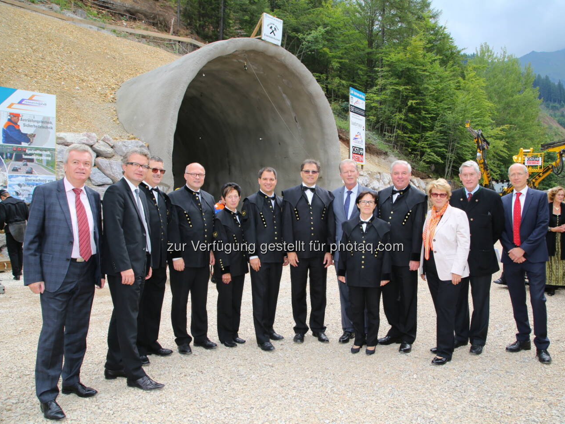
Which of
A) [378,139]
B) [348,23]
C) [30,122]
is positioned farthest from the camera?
[348,23]

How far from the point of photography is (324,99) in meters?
11.1

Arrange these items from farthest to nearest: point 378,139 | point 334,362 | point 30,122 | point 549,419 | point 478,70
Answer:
point 478,70
point 378,139
point 30,122
point 334,362
point 549,419

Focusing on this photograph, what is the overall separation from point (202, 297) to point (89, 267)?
1348 millimetres

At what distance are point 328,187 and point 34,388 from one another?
860cm

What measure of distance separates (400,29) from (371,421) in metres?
29.2

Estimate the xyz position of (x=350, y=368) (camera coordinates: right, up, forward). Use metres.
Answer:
(0.63, -1.45, 3.79)

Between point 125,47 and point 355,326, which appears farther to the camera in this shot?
point 125,47

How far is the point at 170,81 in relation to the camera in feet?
28.5

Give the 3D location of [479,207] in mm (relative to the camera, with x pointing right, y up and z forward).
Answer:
(2086, 44, 4297)

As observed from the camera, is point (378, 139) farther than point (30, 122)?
Yes

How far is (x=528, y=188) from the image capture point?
4285mm

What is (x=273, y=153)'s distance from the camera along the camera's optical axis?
12.4 metres

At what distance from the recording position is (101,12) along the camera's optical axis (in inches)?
1047

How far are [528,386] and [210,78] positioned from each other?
35.5ft

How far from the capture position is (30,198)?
778cm

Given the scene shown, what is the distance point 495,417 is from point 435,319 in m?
2.55

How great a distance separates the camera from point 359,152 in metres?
12.1

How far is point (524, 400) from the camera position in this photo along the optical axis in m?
3.13

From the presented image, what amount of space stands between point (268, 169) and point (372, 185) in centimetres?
1210

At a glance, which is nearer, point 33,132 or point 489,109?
point 33,132

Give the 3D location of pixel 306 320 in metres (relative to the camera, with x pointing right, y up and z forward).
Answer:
(0.31, -1.39, 5.23)

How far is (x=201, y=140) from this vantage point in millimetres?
14946
